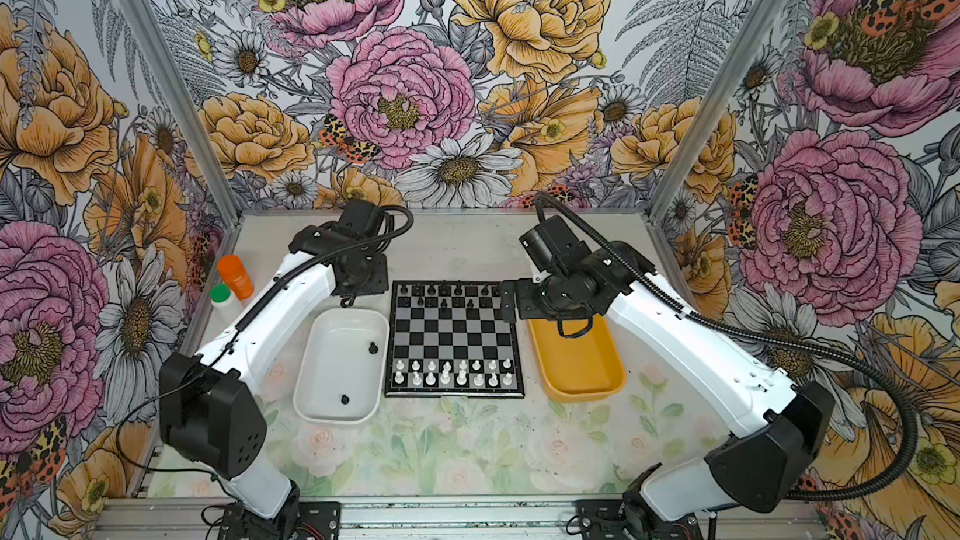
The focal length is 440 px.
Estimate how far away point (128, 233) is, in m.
0.848
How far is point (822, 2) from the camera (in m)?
0.763
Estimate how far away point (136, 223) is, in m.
0.874
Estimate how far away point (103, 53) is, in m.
0.786
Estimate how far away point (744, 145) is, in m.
0.951
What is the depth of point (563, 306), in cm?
62.4
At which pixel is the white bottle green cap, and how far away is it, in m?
(225, 306), 0.950 m
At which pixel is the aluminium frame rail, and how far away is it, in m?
(159, 528), 0.763 m
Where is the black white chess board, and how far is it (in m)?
(444, 338), 0.981 m
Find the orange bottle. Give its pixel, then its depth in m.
(233, 270), 0.994 m
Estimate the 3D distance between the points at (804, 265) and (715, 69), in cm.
46.8
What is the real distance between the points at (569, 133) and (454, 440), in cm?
76.7
